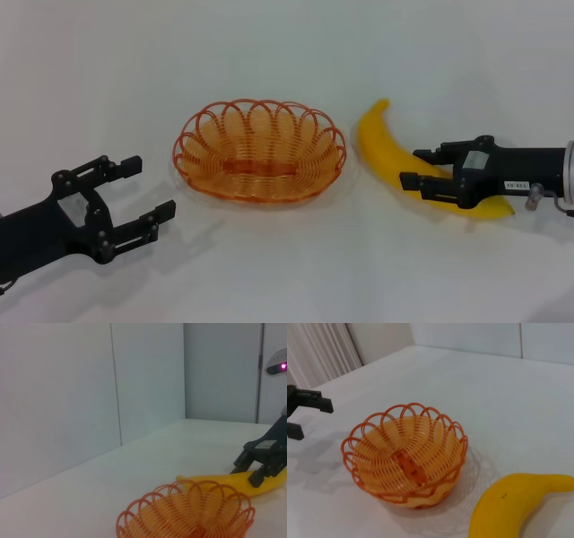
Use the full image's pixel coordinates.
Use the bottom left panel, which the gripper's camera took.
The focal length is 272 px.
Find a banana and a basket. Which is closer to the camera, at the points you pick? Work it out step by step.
Banana: pixel (237, 480), depth ≈ 42.5 cm
Basket: pixel (188, 513), depth ≈ 36.5 cm
Depths: 36.5 < 42.5
Closer to the camera: basket
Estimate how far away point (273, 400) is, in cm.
88.8
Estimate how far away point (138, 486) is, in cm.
50.1
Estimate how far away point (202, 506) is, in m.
0.37
